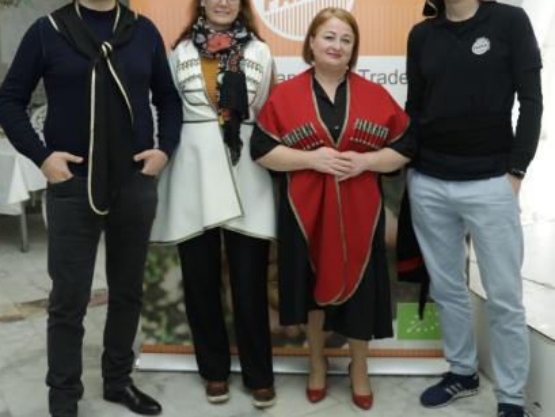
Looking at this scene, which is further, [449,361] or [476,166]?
[449,361]

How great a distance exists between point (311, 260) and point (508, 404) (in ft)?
2.60

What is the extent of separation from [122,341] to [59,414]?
31 centimetres

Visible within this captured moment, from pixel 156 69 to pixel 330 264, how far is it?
2.83ft

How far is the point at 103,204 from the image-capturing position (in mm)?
2072

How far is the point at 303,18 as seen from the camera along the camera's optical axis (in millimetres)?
2529

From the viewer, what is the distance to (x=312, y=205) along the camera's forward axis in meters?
2.27

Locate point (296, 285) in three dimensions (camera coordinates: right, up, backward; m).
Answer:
(0.06, -0.26, -2.31)

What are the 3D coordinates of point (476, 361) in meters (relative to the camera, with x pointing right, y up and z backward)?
(0.75, -0.57, -2.59)

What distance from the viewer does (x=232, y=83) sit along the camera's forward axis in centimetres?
221

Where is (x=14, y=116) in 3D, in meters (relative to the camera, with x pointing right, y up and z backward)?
(-0.79, 0.28, -2.01)

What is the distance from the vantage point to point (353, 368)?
2.51 meters

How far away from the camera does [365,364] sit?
8.21 ft

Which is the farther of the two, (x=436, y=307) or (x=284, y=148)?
(x=436, y=307)

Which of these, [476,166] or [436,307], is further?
[436,307]

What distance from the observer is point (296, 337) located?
2.74 m

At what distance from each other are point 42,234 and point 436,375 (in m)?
3.42

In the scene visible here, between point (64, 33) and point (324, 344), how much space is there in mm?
1521

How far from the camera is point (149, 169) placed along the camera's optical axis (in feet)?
7.09

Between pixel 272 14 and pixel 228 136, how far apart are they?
576 millimetres

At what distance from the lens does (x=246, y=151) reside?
91.6 inches
